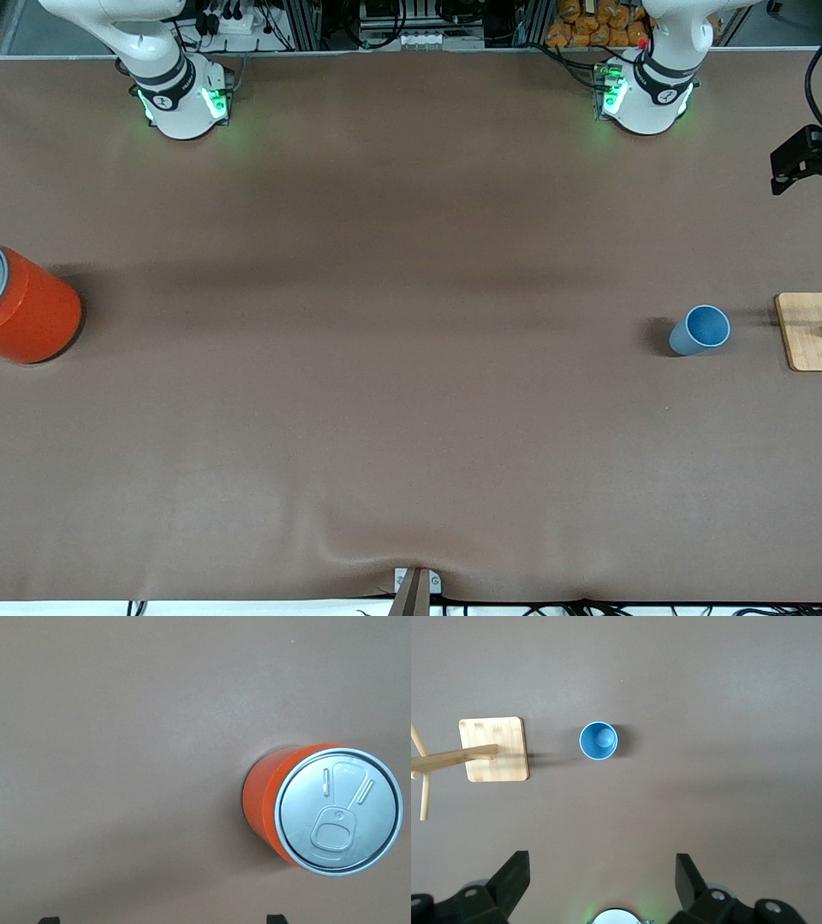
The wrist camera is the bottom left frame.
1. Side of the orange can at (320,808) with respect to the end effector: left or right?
Right.
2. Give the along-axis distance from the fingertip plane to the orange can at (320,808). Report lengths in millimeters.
280 millimeters.
